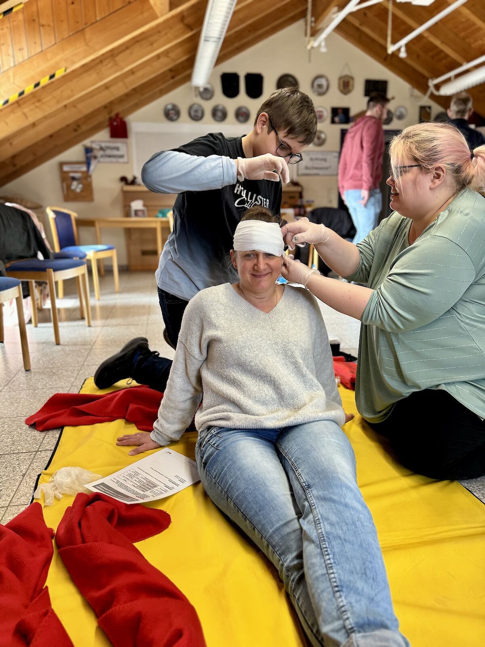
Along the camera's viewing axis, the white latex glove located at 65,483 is 209.7 cm out.
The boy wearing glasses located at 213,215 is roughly 34.8 cm across.
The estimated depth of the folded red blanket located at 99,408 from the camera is 263.8 cm.
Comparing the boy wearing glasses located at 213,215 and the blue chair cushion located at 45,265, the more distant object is the blue chair cushion.
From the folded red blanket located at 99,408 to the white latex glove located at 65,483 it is 56.4 cm.
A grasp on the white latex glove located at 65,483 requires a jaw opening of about 8.0 cm.
